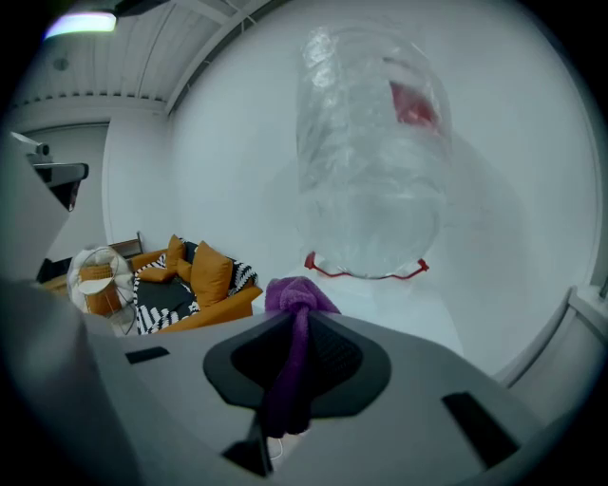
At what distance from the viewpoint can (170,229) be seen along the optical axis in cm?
172.1

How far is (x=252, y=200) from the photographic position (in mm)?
738

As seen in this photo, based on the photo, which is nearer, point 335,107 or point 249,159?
point 335,107

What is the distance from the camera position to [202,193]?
3.405 ft

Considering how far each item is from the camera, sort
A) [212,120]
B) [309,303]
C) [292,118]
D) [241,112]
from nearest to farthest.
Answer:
[309,303] → [292,118] → [241,112] → [212,120]

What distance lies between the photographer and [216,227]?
0.985 meters

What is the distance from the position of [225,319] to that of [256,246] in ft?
1.353

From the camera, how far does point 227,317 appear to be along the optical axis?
1.965 feet

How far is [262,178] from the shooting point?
26.51 inches

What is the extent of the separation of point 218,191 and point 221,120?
550mm

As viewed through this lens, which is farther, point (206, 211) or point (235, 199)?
point (206, 211)

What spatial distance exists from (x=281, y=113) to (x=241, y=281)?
90.9 cm

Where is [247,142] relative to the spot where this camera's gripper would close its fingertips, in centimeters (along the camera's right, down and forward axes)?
(-31.4, -60.3, 58.0)

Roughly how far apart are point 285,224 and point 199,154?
1.185m

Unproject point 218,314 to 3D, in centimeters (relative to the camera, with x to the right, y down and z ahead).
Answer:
(-40.6, 35.0, 57.0)

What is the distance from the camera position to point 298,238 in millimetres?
628

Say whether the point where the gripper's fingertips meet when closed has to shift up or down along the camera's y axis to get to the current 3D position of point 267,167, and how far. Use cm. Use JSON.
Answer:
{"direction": "up", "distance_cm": 40.8}

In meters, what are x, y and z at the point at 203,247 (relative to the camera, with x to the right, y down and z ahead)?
(-0.745, 0.052, 0.935)

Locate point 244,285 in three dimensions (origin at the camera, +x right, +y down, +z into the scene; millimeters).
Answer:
(-346, 261, 775)

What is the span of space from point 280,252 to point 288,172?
1.245 feet

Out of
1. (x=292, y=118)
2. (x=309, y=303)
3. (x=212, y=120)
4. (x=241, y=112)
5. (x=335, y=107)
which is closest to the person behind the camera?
(x=309, y=303)

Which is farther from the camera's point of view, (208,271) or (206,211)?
(206,211)

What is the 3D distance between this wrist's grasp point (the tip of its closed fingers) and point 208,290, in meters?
0.821

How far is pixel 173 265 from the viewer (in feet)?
3.795

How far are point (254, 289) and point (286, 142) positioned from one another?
79.4 centimetres

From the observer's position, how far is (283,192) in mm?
623

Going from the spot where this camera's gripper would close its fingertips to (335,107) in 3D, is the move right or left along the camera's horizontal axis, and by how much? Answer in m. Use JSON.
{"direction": "right", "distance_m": 0.048}
